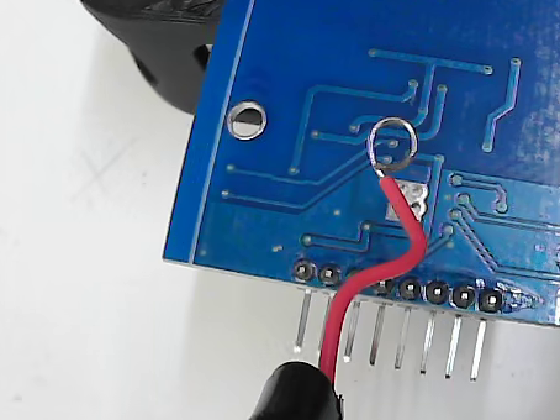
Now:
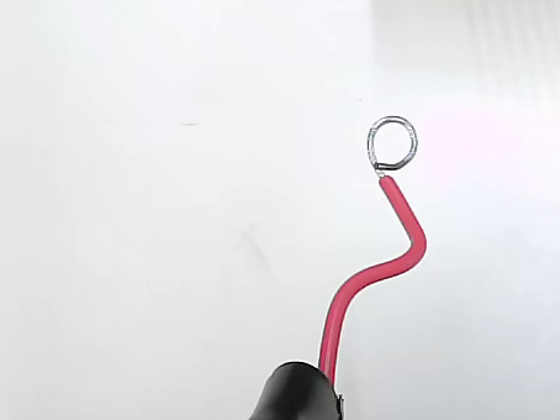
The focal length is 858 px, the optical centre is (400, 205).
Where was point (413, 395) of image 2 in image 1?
out of view
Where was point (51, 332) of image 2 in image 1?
out of view
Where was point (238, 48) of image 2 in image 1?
[63, 332]
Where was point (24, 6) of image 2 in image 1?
out of view
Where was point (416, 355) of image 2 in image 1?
out of view
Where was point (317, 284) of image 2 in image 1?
out of view
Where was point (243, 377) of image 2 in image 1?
out of view
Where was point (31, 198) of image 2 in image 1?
out of view
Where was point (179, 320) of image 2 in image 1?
out of view
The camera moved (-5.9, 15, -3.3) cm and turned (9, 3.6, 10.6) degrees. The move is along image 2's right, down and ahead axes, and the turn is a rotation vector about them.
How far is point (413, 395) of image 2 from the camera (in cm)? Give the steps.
Match in image 1: out of view, so can't triangulate
Depth by eye ≈ 22.4 cm
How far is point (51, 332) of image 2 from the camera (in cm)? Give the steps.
Match in image 1: out of view, so can't triangulate
Depth by eye ≈ 23.3 cm
